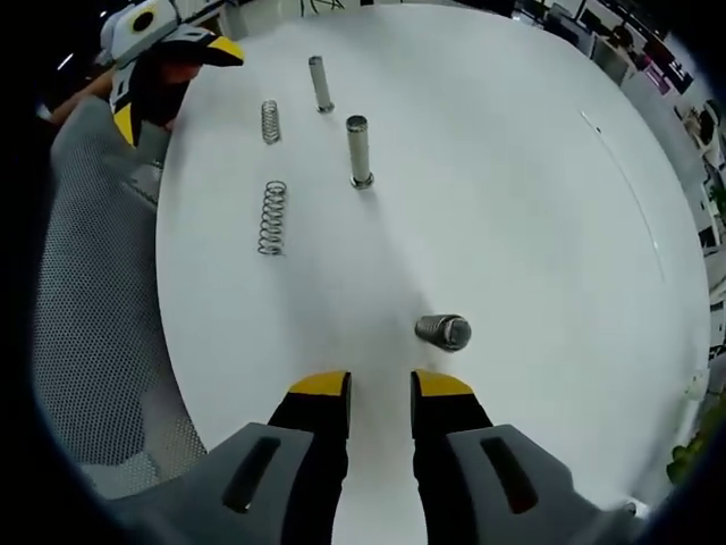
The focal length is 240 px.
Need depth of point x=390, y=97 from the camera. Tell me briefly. Point x=390, y=97 appears at a camera distance of 19.1 centimeters.
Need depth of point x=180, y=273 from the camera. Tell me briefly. Point x=180, y=273 appears at a camera distance of 15.4 centimeters.
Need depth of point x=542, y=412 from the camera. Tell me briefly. Point x=542, y=412 appears at a camera distance of 12.3 centimeters.
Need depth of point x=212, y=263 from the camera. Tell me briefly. Point x=212, y=263 appears at a camera distance of 15.4 centimeters.
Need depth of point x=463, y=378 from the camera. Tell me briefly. Point x=463, y=378 appears at a camera distance of 13.3 centimeters.
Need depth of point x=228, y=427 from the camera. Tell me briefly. Point x=228, y=427 appears at a camera distance of 12.5 centimeters.
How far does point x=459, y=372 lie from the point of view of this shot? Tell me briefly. The depth of point x=459, y=372 is 13.4 centimeters.
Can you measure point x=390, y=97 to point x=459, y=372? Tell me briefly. As the crow flies, point x=390, y=97 to point x=459, y=372 is 24.3 centimeters.
